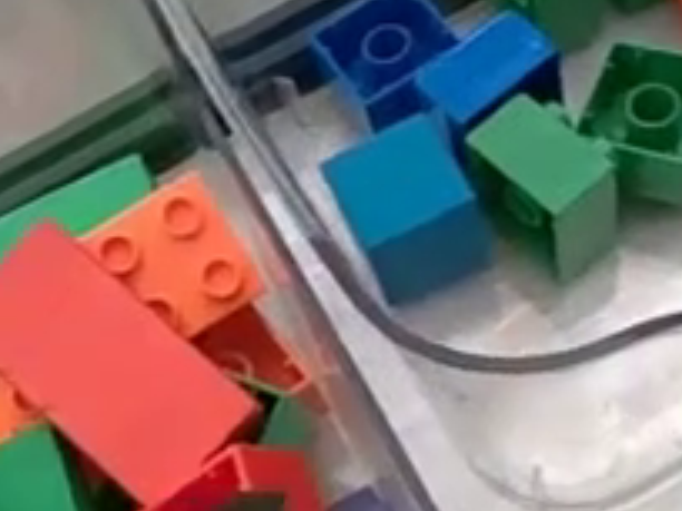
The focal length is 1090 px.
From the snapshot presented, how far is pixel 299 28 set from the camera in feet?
1.059

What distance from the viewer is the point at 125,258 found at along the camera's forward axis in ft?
0.796

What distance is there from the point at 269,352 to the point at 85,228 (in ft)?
0.177

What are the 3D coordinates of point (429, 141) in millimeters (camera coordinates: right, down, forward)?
(22, -27, 271)

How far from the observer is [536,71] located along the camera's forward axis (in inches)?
10.72

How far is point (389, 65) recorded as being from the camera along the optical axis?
297 millimetres

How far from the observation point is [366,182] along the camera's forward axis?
0.884ft

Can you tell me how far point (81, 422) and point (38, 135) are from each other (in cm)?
13.7

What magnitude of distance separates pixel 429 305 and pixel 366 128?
54 mm

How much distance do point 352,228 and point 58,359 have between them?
81 mm

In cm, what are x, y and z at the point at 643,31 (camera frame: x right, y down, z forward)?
(8.5, -6.2, 30.9)

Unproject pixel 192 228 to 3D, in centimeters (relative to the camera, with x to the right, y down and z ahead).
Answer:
(-3.3, -0.5, 24.3)

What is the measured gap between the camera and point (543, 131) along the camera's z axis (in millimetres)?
261

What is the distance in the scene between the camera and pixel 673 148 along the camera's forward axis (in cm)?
27.3

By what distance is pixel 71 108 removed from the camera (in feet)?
1.078

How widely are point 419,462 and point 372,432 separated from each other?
14 millimetres

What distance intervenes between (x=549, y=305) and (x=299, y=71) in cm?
10.1

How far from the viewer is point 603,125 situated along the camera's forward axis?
282 millimetres
